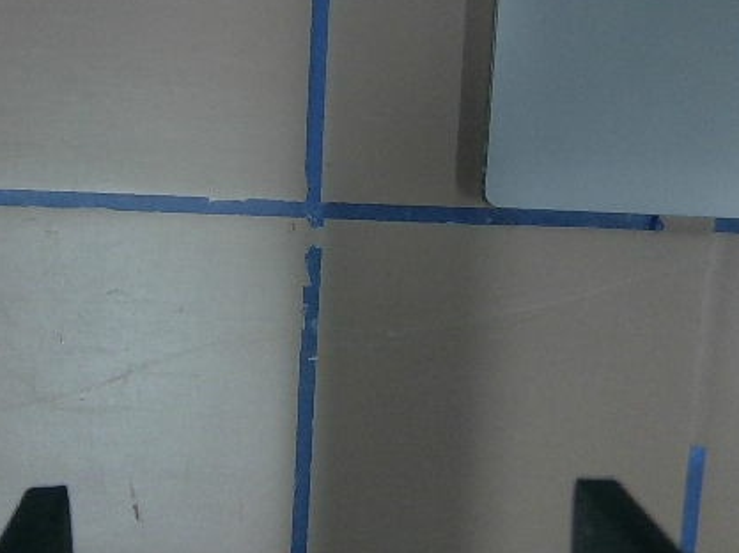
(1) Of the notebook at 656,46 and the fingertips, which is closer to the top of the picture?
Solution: the notebook at 656,46
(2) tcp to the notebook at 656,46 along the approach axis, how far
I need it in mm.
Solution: 316 millimetres
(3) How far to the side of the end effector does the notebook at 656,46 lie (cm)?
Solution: right by 21.6 centimetres
